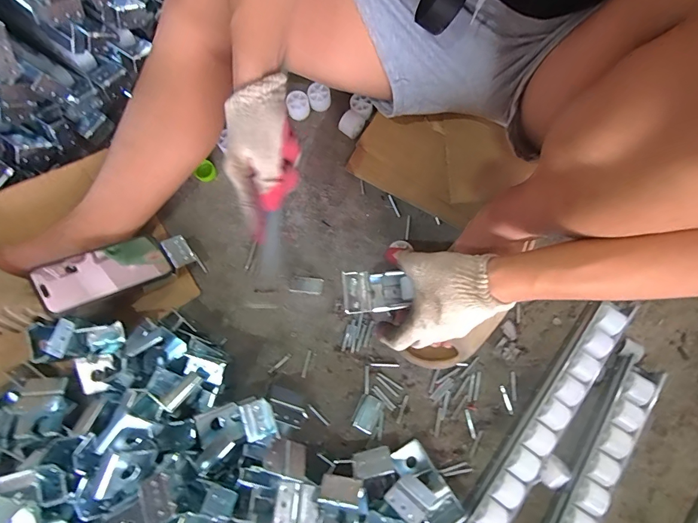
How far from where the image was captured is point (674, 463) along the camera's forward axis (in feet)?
1.597

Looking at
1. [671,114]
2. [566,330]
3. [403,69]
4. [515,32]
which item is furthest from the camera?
[566,330]

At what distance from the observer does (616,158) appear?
0.760ft

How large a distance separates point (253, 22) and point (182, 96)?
183mm

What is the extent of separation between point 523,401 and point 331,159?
443mm

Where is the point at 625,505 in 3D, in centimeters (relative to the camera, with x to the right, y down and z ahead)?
(35.6, 31.4, 48.1)

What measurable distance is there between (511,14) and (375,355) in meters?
0.415

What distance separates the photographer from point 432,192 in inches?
22.63

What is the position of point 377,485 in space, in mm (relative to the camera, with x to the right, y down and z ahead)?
(36, 284, 473)

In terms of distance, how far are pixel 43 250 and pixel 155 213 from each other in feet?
0.464

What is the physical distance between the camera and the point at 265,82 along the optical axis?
374mm

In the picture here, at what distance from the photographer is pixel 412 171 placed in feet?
1.927

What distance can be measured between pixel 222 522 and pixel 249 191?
1.146 feet

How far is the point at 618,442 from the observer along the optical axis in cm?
45.9

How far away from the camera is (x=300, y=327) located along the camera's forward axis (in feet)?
1.773

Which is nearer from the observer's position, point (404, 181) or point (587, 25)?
point (587, 25)

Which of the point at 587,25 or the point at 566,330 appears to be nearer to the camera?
the point at 587,25

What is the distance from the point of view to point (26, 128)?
55.0 cm

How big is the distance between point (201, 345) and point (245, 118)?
0.283 metres

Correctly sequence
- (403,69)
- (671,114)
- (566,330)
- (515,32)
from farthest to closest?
(566,330), (403,69), (515,32), (671,114)

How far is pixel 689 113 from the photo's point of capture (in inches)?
6.93

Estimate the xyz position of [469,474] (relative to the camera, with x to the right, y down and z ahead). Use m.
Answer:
(0.157, 0.277, 0.486)

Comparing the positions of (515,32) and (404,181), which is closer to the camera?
(515,32)
